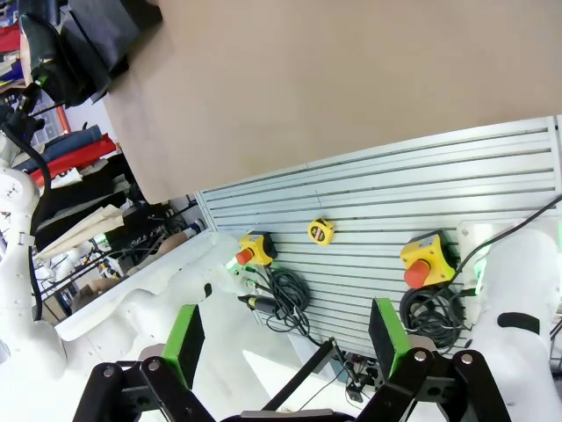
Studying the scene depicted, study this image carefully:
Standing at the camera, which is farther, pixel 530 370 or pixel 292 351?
pixel 292 351

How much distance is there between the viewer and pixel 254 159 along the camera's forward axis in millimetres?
555

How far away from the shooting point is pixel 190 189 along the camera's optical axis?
29.79 inches

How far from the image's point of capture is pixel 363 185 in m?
0.596

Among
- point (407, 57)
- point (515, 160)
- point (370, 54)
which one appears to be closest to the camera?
point (407, 57)

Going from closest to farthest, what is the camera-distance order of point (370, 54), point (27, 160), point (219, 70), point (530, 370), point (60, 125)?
point (530, 370), point (370, 54), point (219, 70), point (27, 160), point (60, 125)

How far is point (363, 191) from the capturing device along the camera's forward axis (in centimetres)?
60.3

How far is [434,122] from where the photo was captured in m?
0.323

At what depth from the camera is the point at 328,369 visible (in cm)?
90.3

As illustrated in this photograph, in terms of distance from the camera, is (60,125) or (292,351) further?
(60,125)

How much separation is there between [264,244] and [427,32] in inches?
26.78

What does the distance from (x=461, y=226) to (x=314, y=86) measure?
1.098 feet

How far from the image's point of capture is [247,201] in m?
0.874

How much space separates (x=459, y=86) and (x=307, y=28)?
8.04 inches

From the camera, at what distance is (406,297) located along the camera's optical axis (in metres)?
0.619

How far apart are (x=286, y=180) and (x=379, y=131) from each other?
37.2cm

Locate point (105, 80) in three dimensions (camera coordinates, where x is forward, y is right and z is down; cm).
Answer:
(67.7, -44.5, -34.9)

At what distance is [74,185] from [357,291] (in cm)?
156.5

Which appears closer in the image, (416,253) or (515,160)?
(515,160)

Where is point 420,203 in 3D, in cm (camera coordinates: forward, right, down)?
(53.1, 24.8, -2.5)

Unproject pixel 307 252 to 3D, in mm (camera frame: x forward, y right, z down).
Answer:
(804, 69, 89)

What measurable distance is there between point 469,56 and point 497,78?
0.037 metres

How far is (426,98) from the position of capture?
1.032ft
